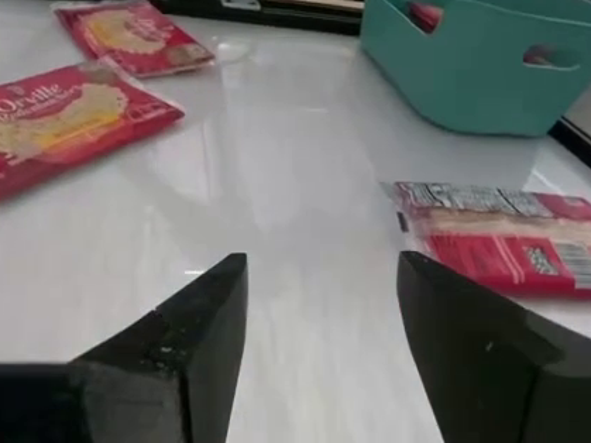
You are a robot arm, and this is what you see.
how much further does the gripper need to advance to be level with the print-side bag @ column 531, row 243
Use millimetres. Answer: 167
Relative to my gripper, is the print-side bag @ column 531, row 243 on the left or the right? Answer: right
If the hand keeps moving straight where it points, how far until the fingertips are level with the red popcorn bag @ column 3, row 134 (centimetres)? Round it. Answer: 18
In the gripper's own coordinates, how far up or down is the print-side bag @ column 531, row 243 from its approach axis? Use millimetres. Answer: down by 79
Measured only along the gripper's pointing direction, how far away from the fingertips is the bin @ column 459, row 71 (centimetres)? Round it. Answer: 31
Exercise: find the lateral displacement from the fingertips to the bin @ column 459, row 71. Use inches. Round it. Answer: right by 6
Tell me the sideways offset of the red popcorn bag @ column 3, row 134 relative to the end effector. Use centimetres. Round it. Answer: left by 18
